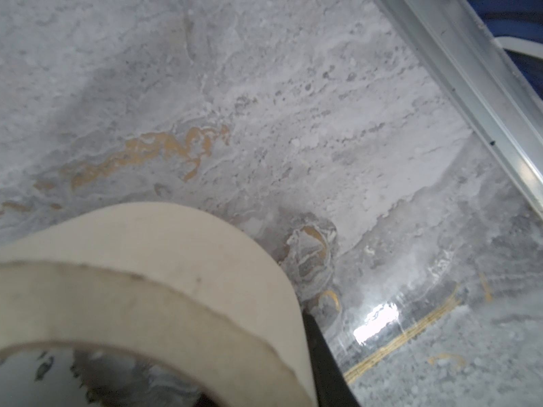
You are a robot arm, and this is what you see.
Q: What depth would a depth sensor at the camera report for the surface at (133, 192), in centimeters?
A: 9.6 centimetres
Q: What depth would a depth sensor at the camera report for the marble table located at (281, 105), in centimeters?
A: 9.1 centimetres
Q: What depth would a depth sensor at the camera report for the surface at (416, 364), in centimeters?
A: 9.7 centimetres
